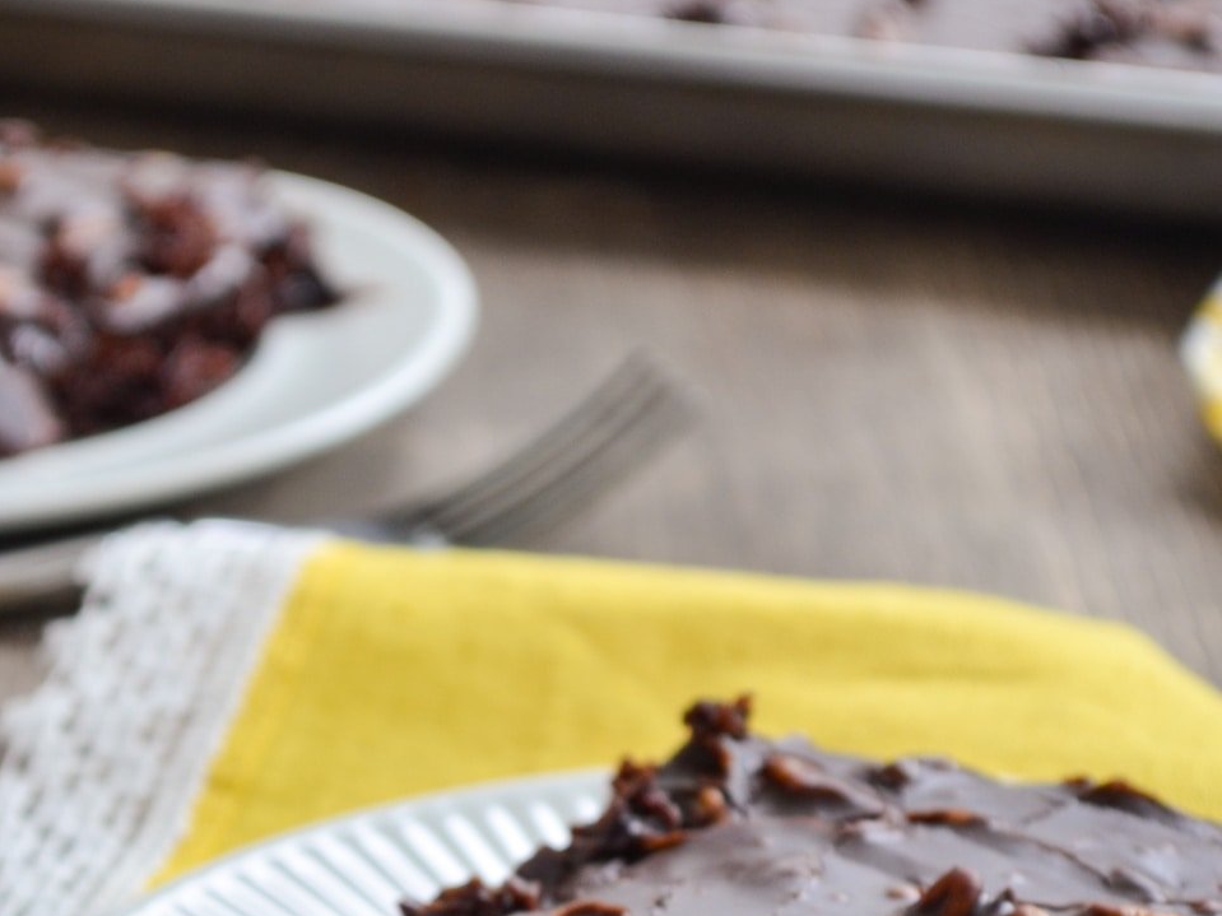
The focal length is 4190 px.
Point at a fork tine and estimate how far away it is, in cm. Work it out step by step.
Position in the image: (542, 456)
Endpoints: (402, 529), (665, 377)
Apparent size = √((665 − 402)² + (529 − 377)²) = 304 px
Actual size ≈ 4.3 cm
Distance = focal length × actual size / apparent size = 4190 × 4.3 / 304 = 59.3 cm
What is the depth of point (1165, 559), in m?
0.577
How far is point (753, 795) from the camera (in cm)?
42.6
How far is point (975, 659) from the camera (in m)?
0.507
